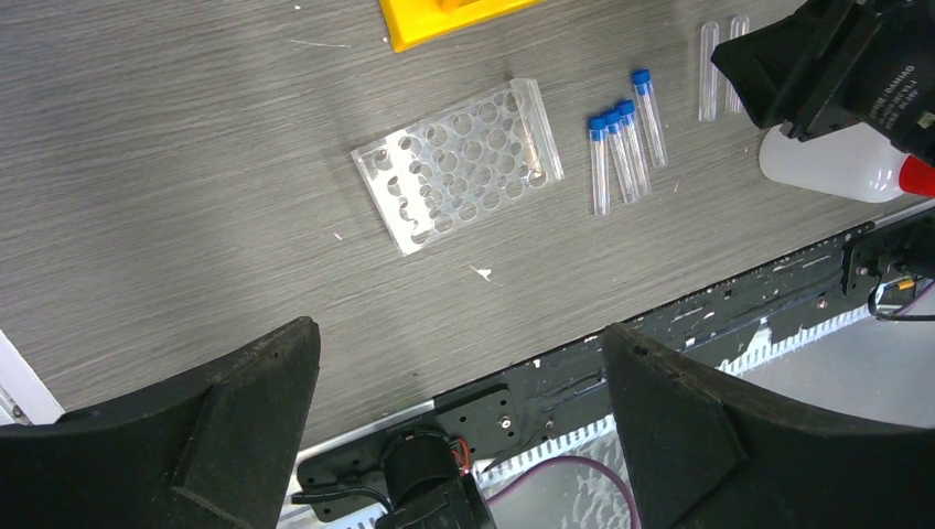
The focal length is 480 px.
<question>In a horizontally flipped, selfie-style version of this photo, is the white squeeze bottle near <846, 164> on the left or right?</question>
<answer>Left</answer>
<question>One statement says the white squeeze bottle near <846, 164> is right of the image centre; another says it is left. Which should be rejected, the second or the first?</question>
<answer>The second</answer>
<question>Would a gripper entering from the right border of the photo reach the lid near <913, 184> sooner than one entering from the left border?</question>
<answer>Yes</answer>
